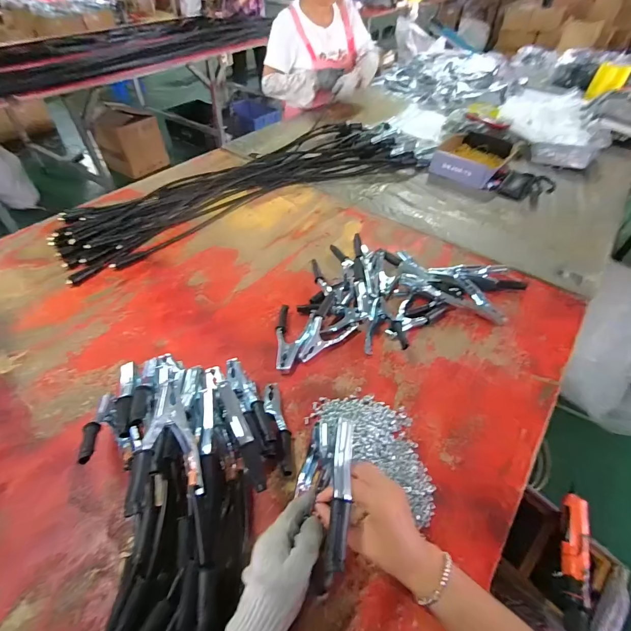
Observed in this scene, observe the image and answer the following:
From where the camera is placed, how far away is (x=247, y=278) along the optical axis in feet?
2.577

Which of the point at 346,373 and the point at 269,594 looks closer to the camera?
the point at 269,594

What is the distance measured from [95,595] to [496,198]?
1.243m

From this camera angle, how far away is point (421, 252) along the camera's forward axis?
2.821 ft

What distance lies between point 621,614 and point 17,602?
973mm

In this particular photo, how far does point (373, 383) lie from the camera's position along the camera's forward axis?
0.607 meters

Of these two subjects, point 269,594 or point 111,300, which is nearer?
point 269,594

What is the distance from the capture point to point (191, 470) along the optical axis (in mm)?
403

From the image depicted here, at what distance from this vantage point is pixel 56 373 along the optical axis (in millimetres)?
617

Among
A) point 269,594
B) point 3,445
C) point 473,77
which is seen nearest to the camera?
point 269,594

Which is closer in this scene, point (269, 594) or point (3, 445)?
point (269, 594)

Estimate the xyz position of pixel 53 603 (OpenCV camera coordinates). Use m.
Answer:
(-0.312, 0.343, 0.408)

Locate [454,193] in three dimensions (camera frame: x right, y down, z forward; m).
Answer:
(0.432, -0.379, 1.067)

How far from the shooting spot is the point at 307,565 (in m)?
0.349

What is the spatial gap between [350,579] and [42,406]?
1.814 feet

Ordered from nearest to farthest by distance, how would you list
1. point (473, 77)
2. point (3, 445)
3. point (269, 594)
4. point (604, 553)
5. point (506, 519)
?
1. point (269, 594)
2. point (506, 519)
3. point (3, 445)
4. point (604, 553)
5. point (473, 77)

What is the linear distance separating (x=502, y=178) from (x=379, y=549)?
1136 mm

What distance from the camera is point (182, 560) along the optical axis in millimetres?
404

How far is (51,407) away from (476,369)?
2.435 feet

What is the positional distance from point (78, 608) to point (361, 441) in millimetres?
398

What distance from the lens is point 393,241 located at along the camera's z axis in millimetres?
897

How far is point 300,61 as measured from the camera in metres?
1.507

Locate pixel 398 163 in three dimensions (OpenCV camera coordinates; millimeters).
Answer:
(279, -509, 1152)
